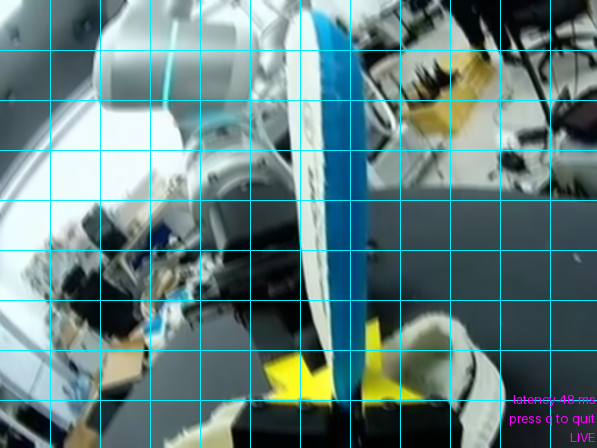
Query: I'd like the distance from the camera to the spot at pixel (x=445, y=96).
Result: Roughly 191.7 centimetres
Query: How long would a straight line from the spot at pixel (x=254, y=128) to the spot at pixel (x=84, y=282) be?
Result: Roughly 340.3 centimetres
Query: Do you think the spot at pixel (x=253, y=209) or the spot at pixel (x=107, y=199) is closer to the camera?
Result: The spot at pixel (x=253, y=209)
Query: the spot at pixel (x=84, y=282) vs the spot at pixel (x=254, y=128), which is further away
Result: The spot at pixel (x=84, y=282)
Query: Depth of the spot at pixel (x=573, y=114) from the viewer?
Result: Roughly 78.2 centimetres
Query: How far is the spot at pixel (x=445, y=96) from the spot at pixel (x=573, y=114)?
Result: Roughly 122.4 centimetres
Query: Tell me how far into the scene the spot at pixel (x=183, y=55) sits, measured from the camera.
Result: Roughly 27.6 centimetres
